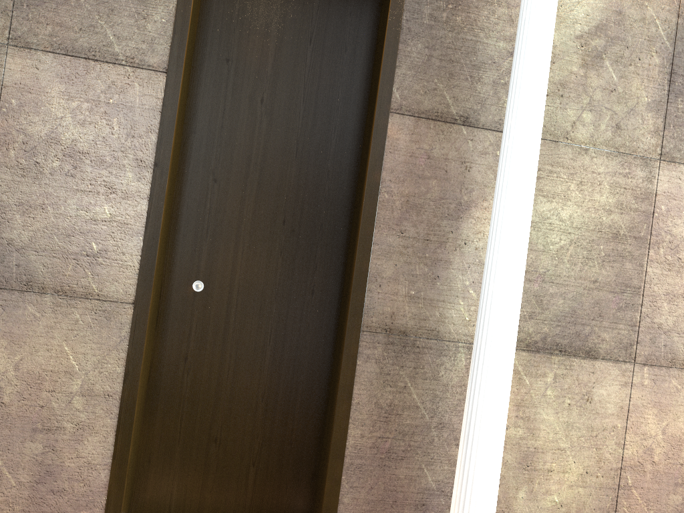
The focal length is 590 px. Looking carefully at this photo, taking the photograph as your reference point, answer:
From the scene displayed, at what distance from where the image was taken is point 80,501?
2.51 meters

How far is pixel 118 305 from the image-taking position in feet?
8.28

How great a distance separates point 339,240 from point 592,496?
1.74 metres

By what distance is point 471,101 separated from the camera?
2756mm

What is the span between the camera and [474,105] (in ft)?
9.05

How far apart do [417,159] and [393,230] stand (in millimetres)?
343

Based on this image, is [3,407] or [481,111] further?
[481,111]

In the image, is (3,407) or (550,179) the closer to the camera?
(3,407)

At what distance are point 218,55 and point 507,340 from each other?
1.86 meters

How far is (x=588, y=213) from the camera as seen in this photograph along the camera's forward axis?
2.85 m

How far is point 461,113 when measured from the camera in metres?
2.75

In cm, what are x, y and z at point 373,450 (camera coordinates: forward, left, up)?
(270, -14, -88)

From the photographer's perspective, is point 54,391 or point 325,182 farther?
point 325,182

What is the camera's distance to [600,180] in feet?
9.38

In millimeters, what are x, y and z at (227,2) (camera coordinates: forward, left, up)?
(2815, 544, 1208)

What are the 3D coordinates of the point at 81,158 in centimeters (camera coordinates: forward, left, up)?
(250, 110, 41)

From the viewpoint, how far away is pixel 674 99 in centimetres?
292

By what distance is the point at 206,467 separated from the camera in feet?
9.23

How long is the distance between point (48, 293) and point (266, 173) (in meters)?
1.09

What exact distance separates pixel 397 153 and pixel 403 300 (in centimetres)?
67

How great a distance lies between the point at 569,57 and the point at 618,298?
46.6 inches
